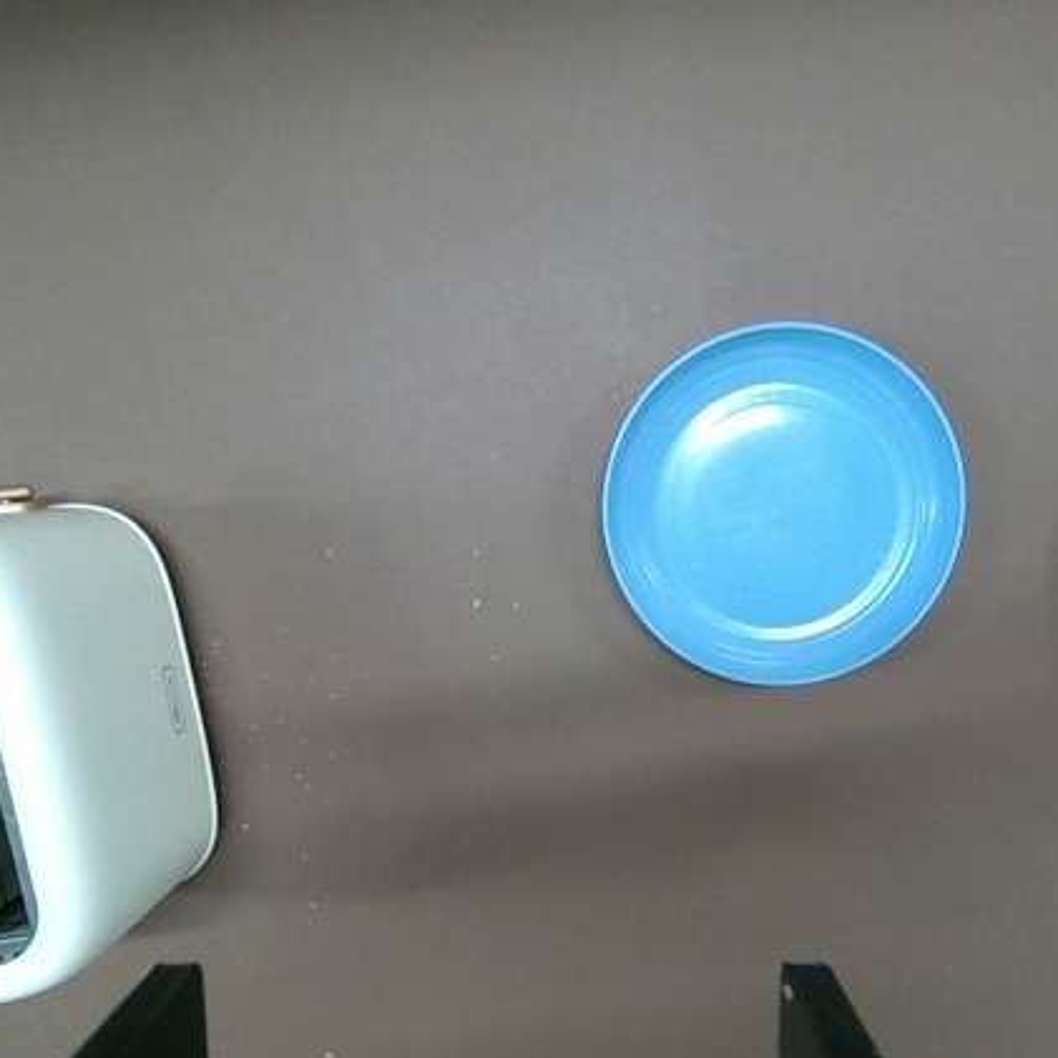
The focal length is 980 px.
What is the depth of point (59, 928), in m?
0.430
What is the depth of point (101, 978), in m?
0.608
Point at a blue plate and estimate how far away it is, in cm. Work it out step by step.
Position in the image: (782, 501)
Edges: (784, 322), (784, 684)
Size in the image = 684 − 322 = 362 px
Actual size ≈ 19.9 cm
Distance = focal length × actual size / size in the image = 980 × 19.9 / 362 = 53.9 cm
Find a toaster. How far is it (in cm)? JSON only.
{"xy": [11, 639], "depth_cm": 41.6}
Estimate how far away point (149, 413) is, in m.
0.559
